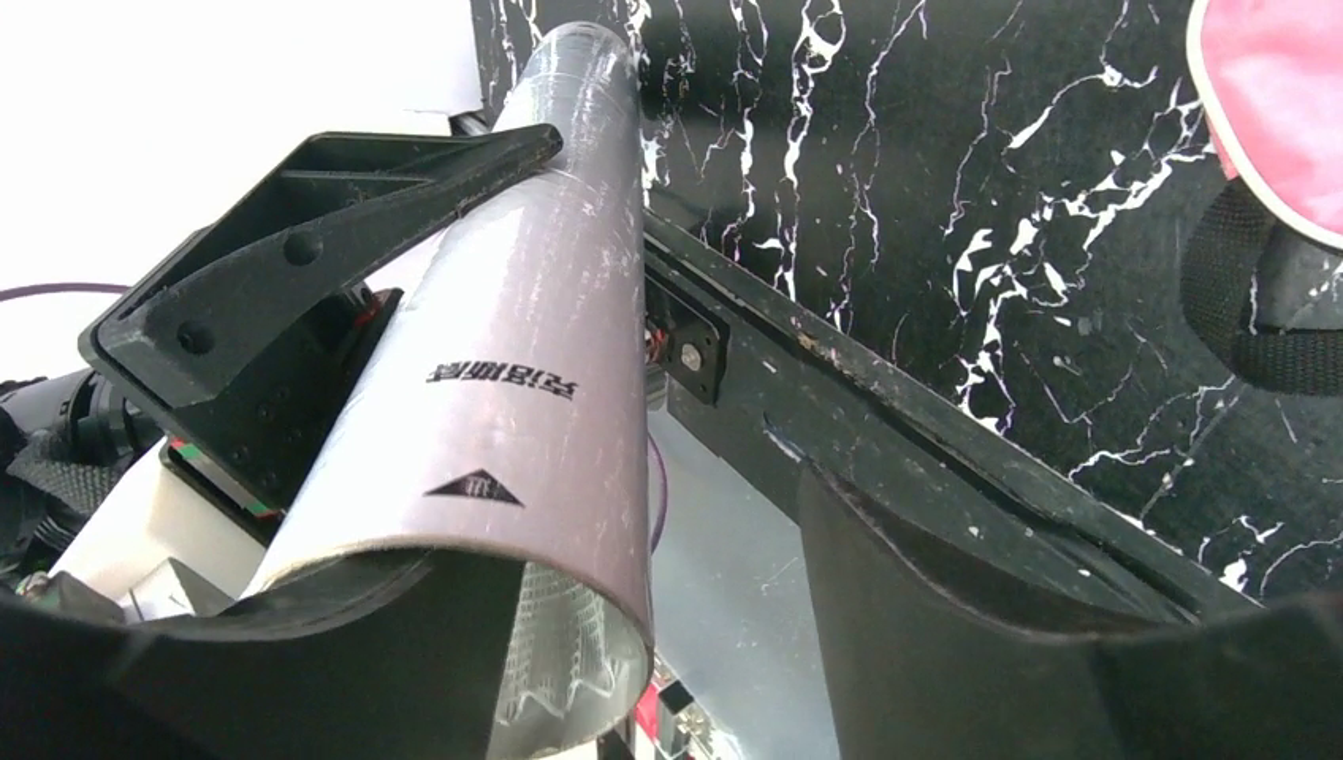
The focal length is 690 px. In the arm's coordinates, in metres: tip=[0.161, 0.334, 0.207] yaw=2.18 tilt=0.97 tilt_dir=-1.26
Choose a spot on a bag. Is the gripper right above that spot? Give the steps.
Bag: pixel (1266, 43)
Spot straight below the gripper: (1107, 263)
Error right in the picture ~ 0.023 m
Error up in the picture ~ 0.075 m
Picture right, in the arm's axes = (cos(yaw), sin(yaw)) = (cos(2.18), sin(2.18)) = (-0.572, 0.820)
Picture up, in the arm's axes = (-sin(yaw), cos(yaw)) = (-0.820, -0.572)
Move = error right * picture right + error up * picture up = 0.023 * (-0.572, 0.820) + 0.075 * (-0.820, -0.572) = (-0.075, -0.024) m
Target = tip + move = (0.161, 0.334) + (-0.075, -0.024) = (0.086, 0.310) m
Distance to move = sqrt((-0.075)**2 + (-0.024)**2) = 0.079 m
Lined up (within 0.02 m)? 0.079 >= 0.02, so no
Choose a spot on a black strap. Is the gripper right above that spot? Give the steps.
Black strap: pixel (1285, 360)
Spot straight below the gripper: (1107, 263)
Error right in the picture ~ 0.058 m
Error up in the picture ~ -0.010 m
Picture right, in the arm's axes = (cos(yaw), sin(yaw)) = (cos(2.18), sin(2.18)) = (-0.572, 0.820)
Picture up, in the arm's axes = (-sin(yaw), cos(yaw)) = (-0.820, -0.572)
Move = error right * picture right + error up * picture up = 0.058 * (-0.572, 0.820) + (-0.010) * (-0.820, -0.572) = (-0.025, 0.053) m
Target = tip + move = (0.161, 0.334) + (-0.025, 0.053) = (0.136, 0.387) m
Distance to move = sqrt((-0.025)**2 + 0.053**2) = 0.059 m
Lined up (within 0.02 m)? 0.059 >= 0.02, so no
